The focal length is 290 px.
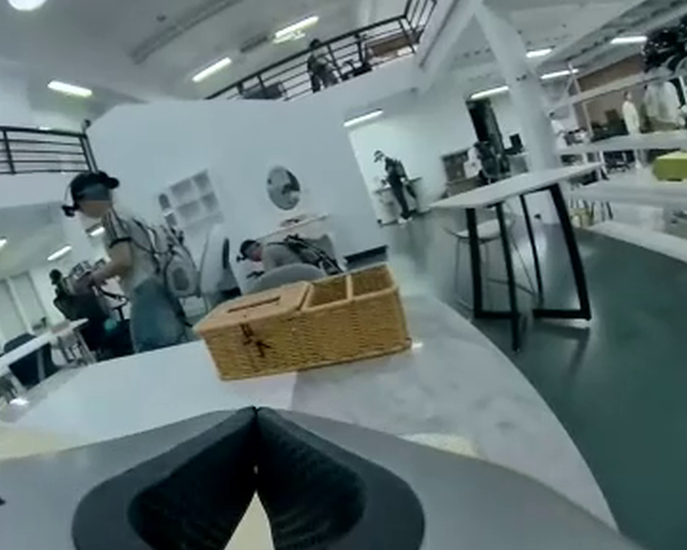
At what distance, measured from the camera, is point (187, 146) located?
3.423 meters

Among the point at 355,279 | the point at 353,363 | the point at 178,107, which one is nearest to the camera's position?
the point at 353,363

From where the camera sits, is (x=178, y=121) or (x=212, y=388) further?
(x=178, y=121)

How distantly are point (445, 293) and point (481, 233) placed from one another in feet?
2.130

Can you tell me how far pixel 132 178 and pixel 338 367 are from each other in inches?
185.52

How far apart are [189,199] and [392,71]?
414.9 centimetres

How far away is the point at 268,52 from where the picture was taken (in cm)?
654.7

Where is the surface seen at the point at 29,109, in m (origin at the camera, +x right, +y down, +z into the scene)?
(-4.702, -2.707, 2.378)

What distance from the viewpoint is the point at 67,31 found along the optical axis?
271.4cm

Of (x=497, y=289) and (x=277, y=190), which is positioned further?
(x=277, y=190)

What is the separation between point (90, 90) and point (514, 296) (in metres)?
7.278

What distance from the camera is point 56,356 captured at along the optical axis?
1642mm

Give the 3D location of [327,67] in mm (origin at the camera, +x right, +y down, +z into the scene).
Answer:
(-113, -3871, 4768)

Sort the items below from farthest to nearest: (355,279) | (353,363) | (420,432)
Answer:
(355,279)
(353,363)
(420,432)

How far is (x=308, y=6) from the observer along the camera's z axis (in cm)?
558.5

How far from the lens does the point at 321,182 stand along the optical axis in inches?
145.00

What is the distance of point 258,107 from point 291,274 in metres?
3.525

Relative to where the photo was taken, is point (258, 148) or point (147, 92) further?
point (147, 92)

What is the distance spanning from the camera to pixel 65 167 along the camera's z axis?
118.96 inches

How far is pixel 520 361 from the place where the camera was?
4.264ft

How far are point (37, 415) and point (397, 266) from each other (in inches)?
123.11

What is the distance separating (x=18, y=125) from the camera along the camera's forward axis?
7.158 feet

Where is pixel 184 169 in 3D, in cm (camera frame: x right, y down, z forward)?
(-218.7, -153.4, 348.8)
